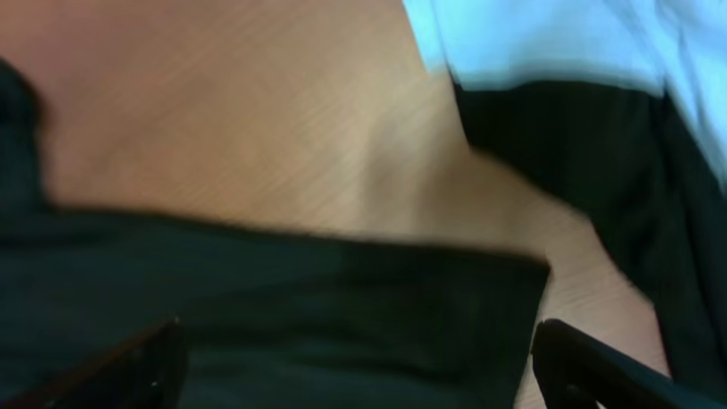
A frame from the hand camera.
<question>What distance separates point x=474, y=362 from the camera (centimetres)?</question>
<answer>In this image, the depth of point x=474, y=362 is roughly 24.9 centimetres.</answer>
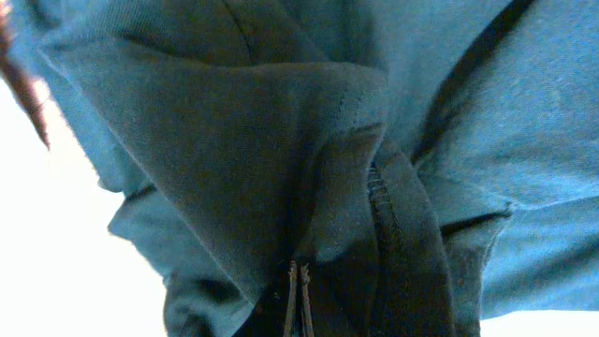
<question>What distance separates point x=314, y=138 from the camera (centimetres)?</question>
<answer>In this image, the depth of point x=314, y=138 is roughly 13.7 centimetres.</answer>
